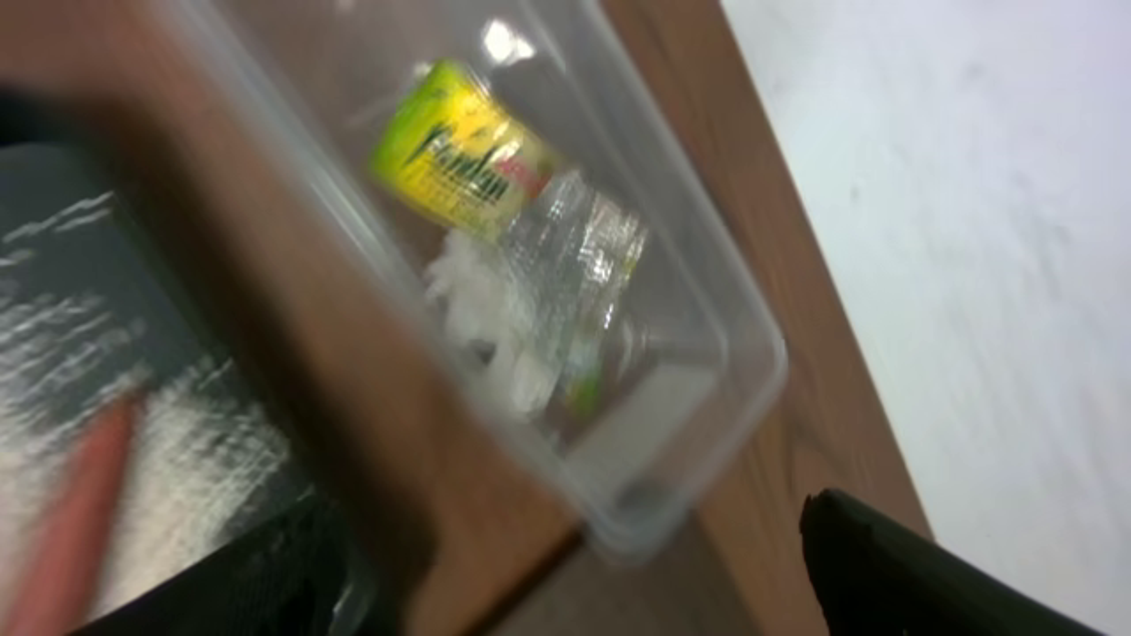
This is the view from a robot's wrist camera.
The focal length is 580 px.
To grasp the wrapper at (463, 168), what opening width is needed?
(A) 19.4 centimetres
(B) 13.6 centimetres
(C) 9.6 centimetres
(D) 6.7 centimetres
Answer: (D)
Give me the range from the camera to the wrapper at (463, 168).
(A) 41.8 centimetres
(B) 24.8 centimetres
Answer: (B)
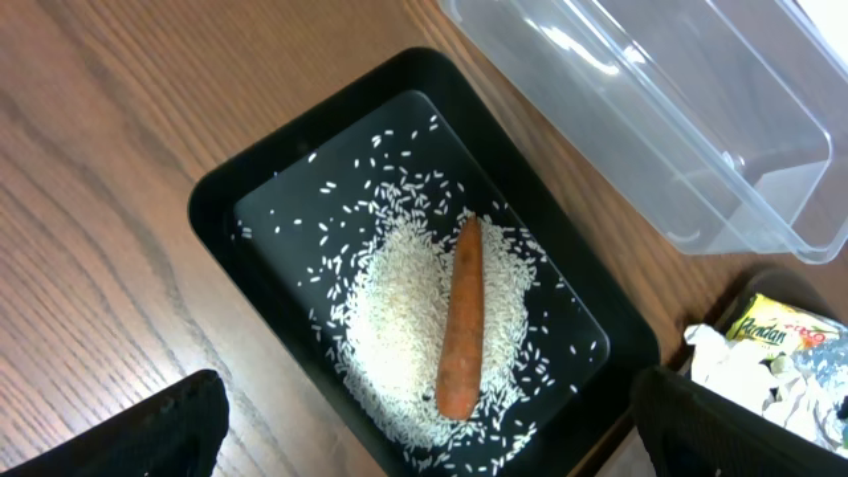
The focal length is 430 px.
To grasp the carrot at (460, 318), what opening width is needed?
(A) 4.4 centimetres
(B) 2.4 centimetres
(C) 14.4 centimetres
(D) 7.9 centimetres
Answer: (B)
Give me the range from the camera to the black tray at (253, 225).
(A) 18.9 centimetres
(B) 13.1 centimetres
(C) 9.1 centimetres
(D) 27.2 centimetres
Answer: (D)
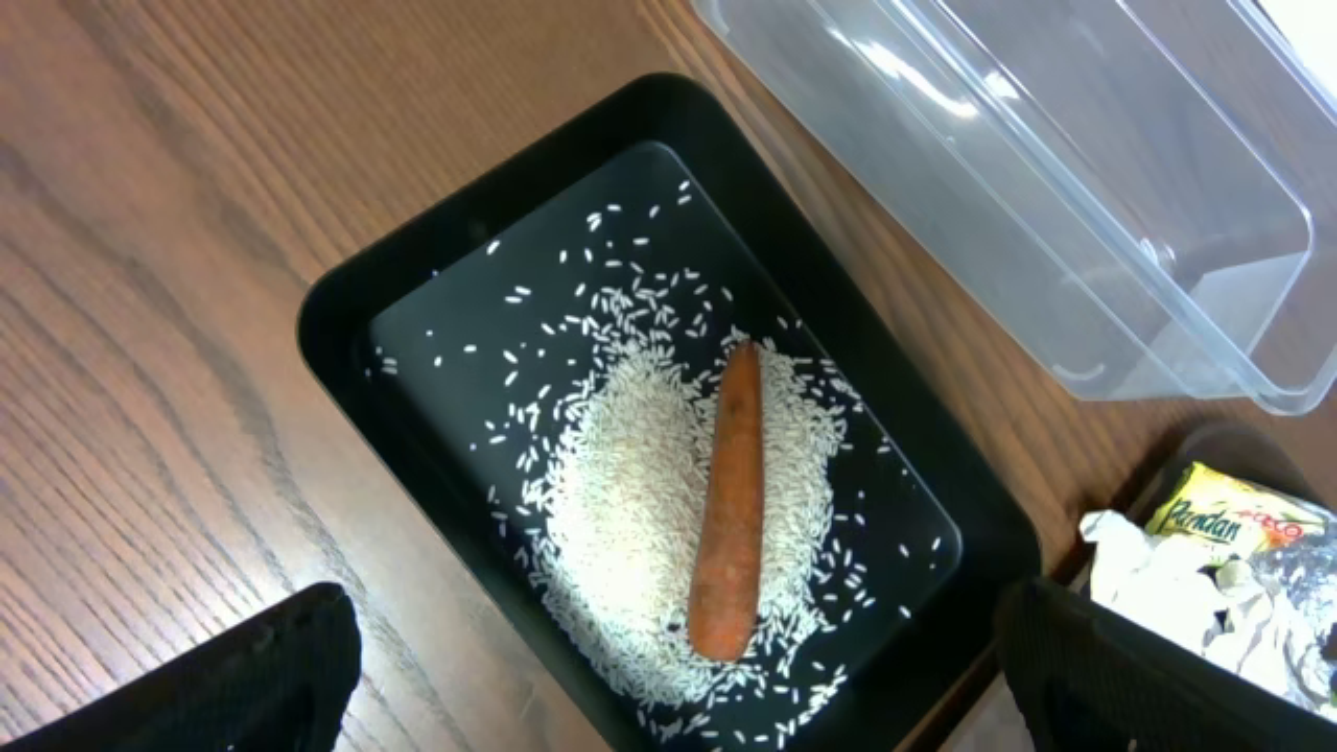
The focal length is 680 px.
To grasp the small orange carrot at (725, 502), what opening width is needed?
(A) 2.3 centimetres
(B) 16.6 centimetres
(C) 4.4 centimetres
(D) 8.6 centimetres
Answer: (A)
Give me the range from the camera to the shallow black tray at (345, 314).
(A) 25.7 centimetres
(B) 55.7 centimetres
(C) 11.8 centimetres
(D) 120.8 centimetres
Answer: (A)
